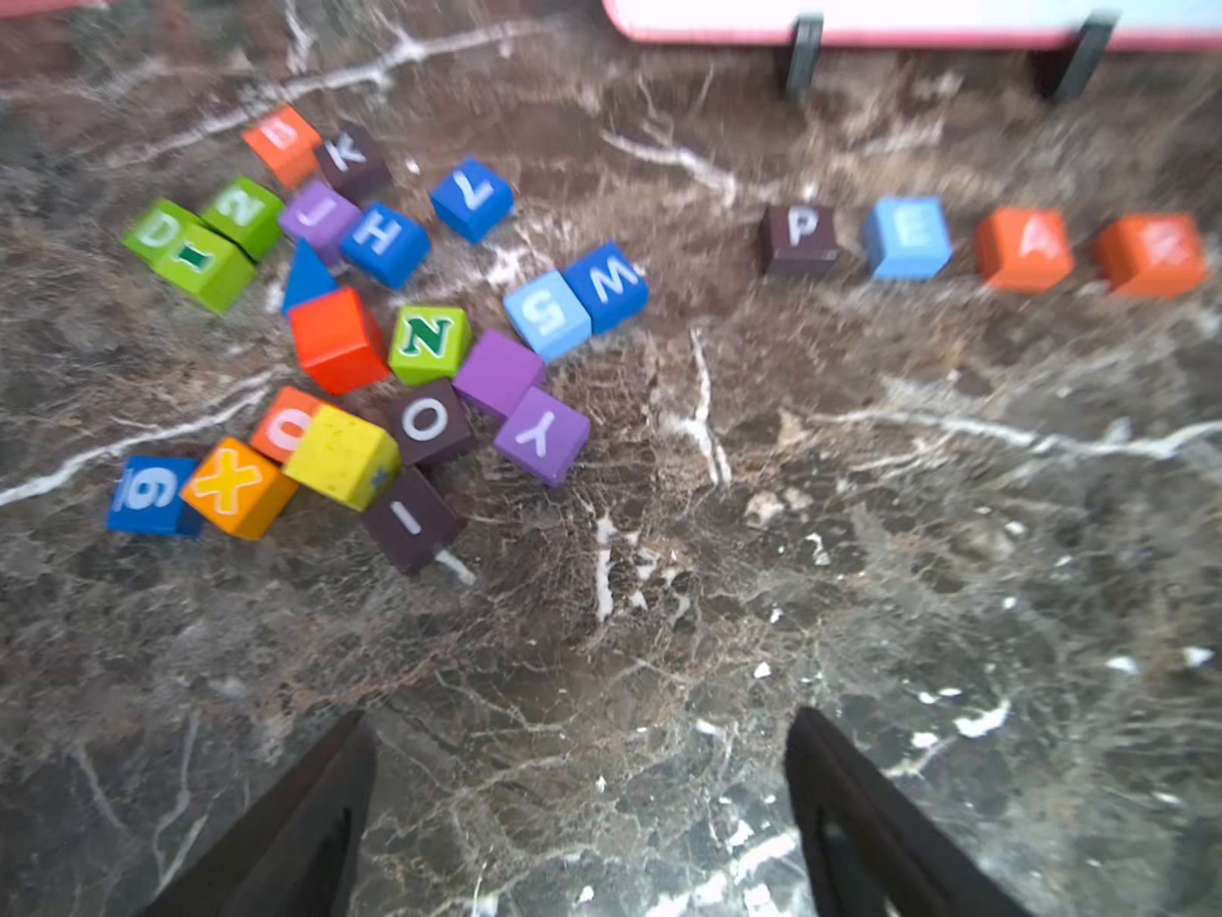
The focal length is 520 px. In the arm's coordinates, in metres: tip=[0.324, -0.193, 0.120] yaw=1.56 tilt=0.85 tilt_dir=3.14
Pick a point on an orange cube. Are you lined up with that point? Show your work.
Orange cube: at (1148, 250)
Going straight down, the gripper lands at: (581, 698)
Offset right in the image ~ 0.258 m
Offset up in the image ~ 0.173 m
Image right, in the arm's axes = (cos(yaw), sin(yaw)) = (cos(1.56), sin(1.56)) = (0.011, 1.000)
Image up, in the arm's axes = (-sin(yaw), cos(yaw)) = (-1.000, 0.011)
Move = offset right * image right + offset up * image up = 0.258 * (0.011, 1.000) + 0.173 * (-1.000, 0.011) = (-0.170, 0.260) m
Target = tip + move = (0.324, -0.193) + (-0.170, 0.260) = (0.154, 0.067) m
Length of the move = sqrt((-0.170)**2 + 0.260**2) = 0.311 m
Lined up (within 0.02 m)? 0.311 >= 0.02, so no
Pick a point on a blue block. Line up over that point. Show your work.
Blue block: at (150, 507)
Going straight down, the gripper lands at: (581, 698)
Offset right in the image ~ -0.176 m
Offset up in the image ~ 0.068 m
Image right, in the arm's axes = (cos(yaw), sin(yaw)) = (cos(1.56), sin(1.56)) = (0.011, 1.000)
Image up, in the arm's axes = (-sin(yaw), cos(yaw)) = (-1.000, 0.011)
Move = offset right * image right + offset up * image up = -0.176 * (0.011, 1.000) + 0.068 * (-1.000, 0.011) = (-0.070, -0.175) m
Target = tip + move = (0.324, -0.193) + (-0.070, -0.175) = (0.254, -0.368) m
Length of the move = sqrt((-0.070)**2 + (-0.175)**2) = 0.188 m
Already lined up (within 0.02 m)? 0.188 >= 0.02, so no
